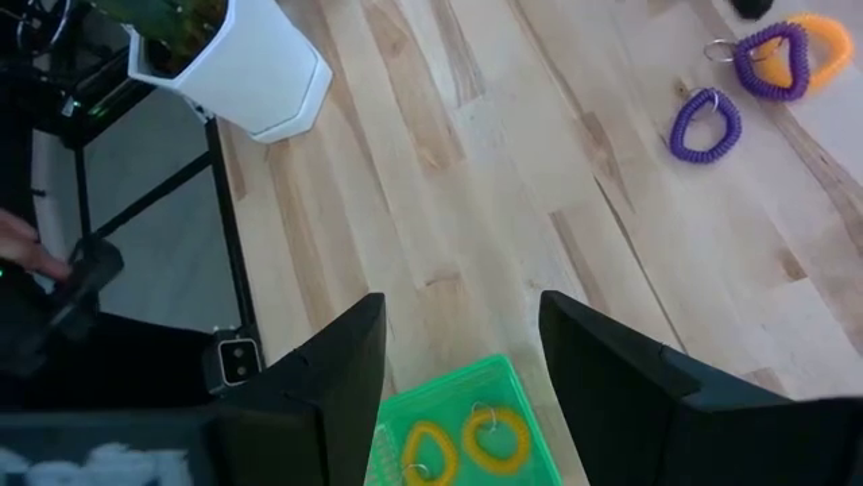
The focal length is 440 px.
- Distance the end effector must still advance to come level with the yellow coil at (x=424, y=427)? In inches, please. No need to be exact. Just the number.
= 8
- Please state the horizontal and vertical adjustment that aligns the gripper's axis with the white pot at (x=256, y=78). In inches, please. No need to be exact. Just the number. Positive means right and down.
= -7, -2
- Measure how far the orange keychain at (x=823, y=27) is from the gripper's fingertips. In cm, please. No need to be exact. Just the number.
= 36
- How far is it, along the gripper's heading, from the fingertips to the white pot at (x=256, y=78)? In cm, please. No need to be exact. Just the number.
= 33
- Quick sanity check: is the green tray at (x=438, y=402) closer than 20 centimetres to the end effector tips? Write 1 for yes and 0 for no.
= 0
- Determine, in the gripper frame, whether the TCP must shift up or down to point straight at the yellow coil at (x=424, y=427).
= down
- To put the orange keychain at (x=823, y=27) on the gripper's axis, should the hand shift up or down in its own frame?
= up
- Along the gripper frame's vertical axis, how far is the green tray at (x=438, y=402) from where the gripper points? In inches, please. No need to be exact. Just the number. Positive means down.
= 8
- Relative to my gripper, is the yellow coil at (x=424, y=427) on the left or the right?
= left
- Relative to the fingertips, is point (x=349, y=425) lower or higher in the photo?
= lower
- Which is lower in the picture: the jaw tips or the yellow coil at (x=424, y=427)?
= the yellow coil at (x=424, y=427)
